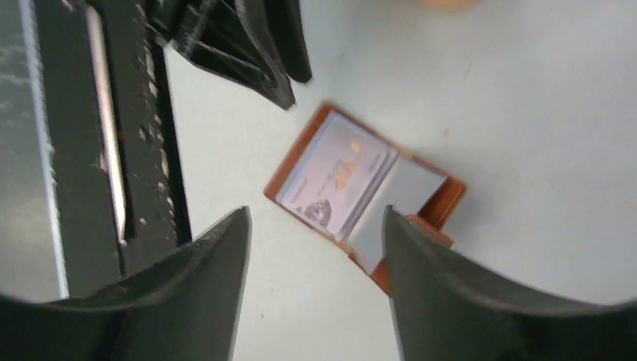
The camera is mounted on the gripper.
Q: Any idea how far the spot at pixel column 187, row 201 is from the spot at pixel column 258, row 107, in cm? Just the number.
A: 11.3
Q: Distance from the spot at pixel column 553, row 86 to the spot at pixel column 167, row 148, in cm? Just the number.
A: 35.4
Q: Is it more than 62 cm from the camera to the spot at pixel column 553, row 86?
A: no
Q: Compute the depth of the spot at pixel column 389, row 142 in camera coordinates. (Unit: cm) Just the number.
A: 34.3
Q: What depth does the camera see the spot at pixel column 50, row 91 at, in cm? Just the number.
A: 37.9
Q: How far does the spot at pixel column 50, row 91 sit from the spot at pixel column 389, row 142, in cm? Just the number.
A: 33.9
Q: Give me the depth of the spot at pixel column 258, row 107. (Unit: cm) Just the number.
A: 35.8
